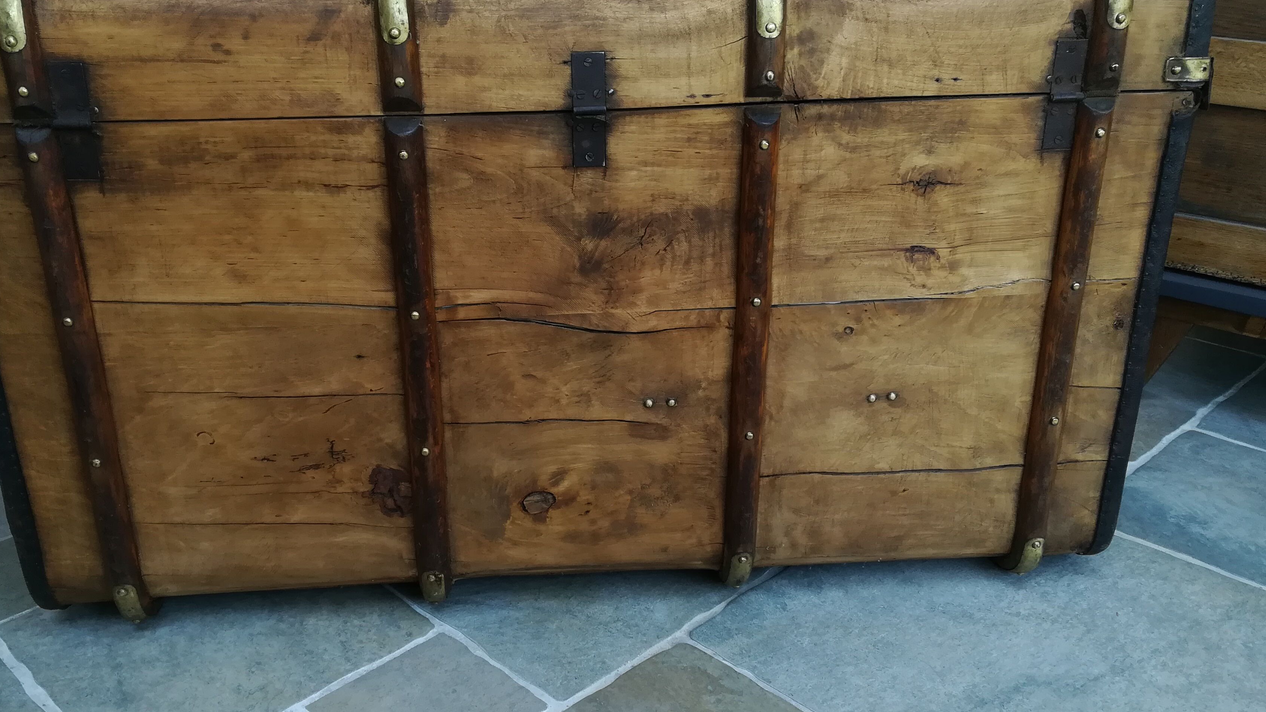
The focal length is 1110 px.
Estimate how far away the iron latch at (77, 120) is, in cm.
90.9
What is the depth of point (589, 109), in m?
0.941
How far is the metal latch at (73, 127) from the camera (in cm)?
90.9
